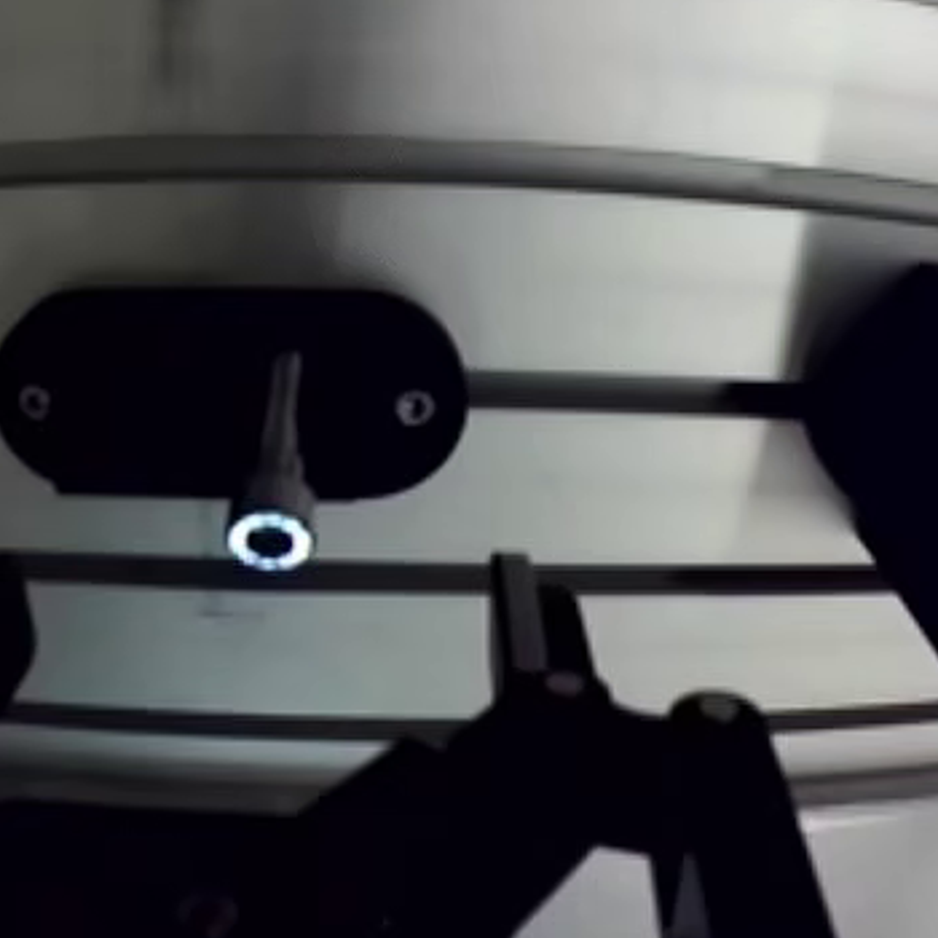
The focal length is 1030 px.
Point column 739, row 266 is 0cm above the tabletop.
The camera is 21cm above the tabletop.
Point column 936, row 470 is 3cm above the tabletop.
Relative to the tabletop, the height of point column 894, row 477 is 2cm.
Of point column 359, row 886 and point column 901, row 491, point column 359, row 886 is higher.
